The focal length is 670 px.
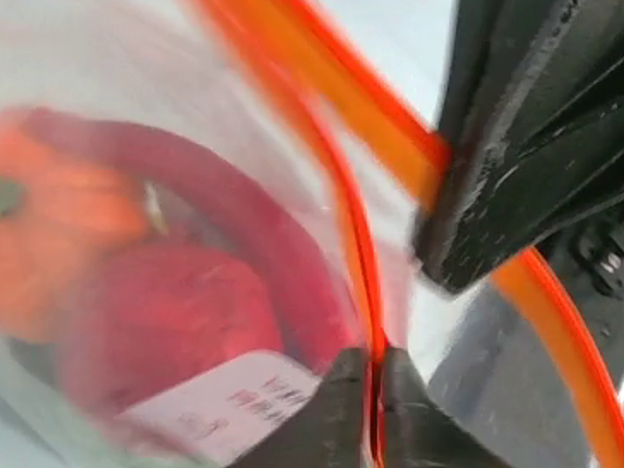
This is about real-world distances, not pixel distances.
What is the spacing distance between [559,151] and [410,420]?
67 mm

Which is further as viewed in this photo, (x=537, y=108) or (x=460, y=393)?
(x=460, y=393)

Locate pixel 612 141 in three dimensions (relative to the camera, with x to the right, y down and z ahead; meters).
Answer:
(0.063, -0.020, 0.137)

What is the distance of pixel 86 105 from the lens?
34.5 centimetres

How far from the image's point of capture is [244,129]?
1.270ft

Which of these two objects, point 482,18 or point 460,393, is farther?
point 460,393

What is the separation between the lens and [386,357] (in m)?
0.136

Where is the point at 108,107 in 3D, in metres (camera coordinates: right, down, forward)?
(-0.100, -0.063, 0.351)

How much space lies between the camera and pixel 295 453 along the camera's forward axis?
87mm

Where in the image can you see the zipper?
(378,316)

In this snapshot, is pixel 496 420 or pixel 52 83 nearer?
pixel 52 83

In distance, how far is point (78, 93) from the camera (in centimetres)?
34.3

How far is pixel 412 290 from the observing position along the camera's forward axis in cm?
44.3

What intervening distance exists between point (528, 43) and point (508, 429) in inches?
15.61

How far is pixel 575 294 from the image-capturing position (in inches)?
19.85

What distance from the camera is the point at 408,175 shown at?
0.448 feet

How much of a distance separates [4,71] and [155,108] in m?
0.070

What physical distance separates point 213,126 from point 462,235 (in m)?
0.266
